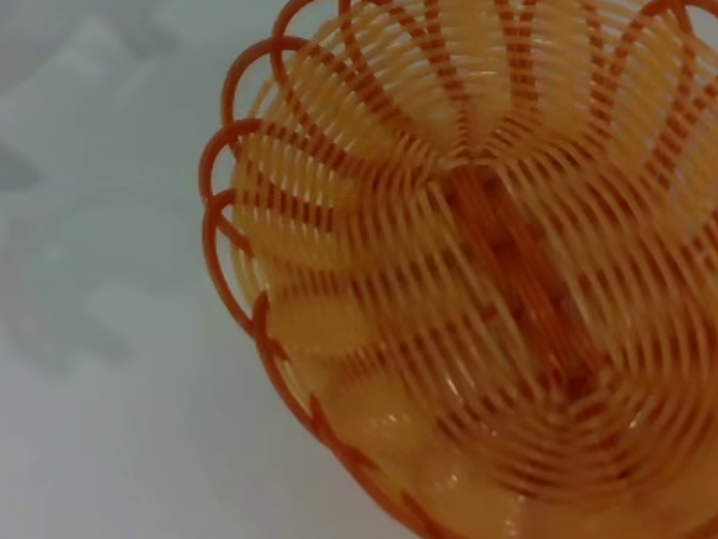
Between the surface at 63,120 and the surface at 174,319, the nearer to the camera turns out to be the surface at 174,319.
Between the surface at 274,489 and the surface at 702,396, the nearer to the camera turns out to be the surface at 702,396.
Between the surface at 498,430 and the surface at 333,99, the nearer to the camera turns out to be the surface at 498,430.
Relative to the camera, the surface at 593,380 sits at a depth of 26.0 cm.
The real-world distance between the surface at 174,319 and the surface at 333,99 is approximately 8.3 cm.
